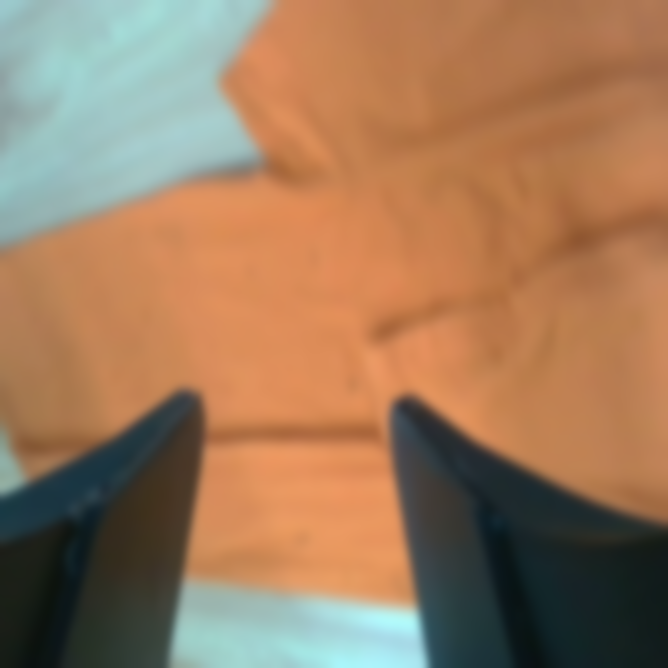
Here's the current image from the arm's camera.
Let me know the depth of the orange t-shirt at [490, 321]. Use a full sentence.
From where the picture was taken, the orange t-shirt at [490, 321] is about 12 in away.
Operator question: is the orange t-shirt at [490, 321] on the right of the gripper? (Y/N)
Y
